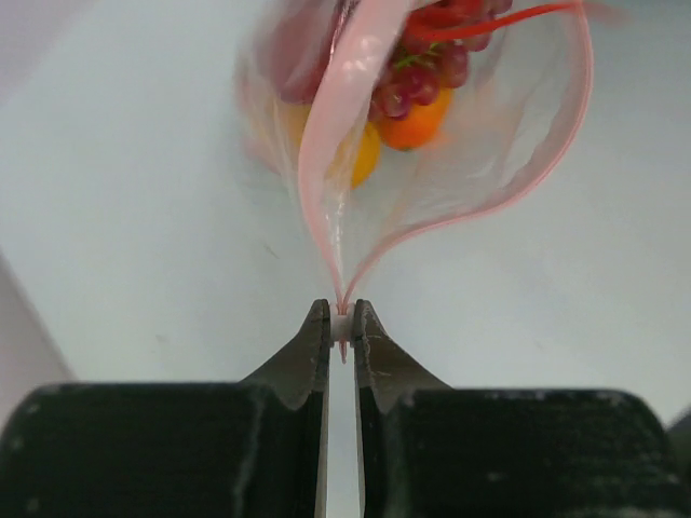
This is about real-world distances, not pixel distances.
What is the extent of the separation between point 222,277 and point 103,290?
0.14 metres

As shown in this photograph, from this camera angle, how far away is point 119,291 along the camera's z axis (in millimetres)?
420

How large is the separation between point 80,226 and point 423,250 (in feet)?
1.18

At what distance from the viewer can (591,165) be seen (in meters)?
0.33

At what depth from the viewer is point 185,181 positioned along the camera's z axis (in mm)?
417

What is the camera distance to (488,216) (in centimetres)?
34.4

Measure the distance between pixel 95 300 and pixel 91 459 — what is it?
1.514ft

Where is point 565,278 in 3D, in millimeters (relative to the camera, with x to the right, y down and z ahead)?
(167, 13, 324)

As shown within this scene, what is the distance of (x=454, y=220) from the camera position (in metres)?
0.35

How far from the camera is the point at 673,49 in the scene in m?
0.33

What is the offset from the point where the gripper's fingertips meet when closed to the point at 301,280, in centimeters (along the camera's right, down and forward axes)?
(-4.0, -0.2, 22.6)

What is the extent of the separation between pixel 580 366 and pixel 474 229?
131 mm

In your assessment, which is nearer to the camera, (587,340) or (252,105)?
(587,340)

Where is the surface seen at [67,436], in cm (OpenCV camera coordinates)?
(-2.2, 1.3, 3.2)

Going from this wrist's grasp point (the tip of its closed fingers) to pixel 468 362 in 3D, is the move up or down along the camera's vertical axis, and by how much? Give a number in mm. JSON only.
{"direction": "down", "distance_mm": 61}

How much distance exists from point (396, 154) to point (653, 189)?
0.654 ft

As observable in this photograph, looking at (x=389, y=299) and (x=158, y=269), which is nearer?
(x=389, y=299)

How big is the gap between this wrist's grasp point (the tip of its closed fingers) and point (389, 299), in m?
0.21

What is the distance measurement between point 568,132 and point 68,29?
1.793 feet

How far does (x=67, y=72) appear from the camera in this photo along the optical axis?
474 mm

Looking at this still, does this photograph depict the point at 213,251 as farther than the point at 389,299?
Yes

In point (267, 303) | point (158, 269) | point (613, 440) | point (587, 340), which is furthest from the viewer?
point (158, 269)

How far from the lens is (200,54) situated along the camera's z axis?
43.4 centimetres

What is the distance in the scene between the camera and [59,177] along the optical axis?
45.7 cm

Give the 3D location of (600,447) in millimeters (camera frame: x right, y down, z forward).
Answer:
(19, 14, 32)

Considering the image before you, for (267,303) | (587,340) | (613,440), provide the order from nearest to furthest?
(613,440), (587,340), (267,303)

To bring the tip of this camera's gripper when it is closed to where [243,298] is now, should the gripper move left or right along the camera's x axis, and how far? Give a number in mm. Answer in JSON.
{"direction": "left", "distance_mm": 95}
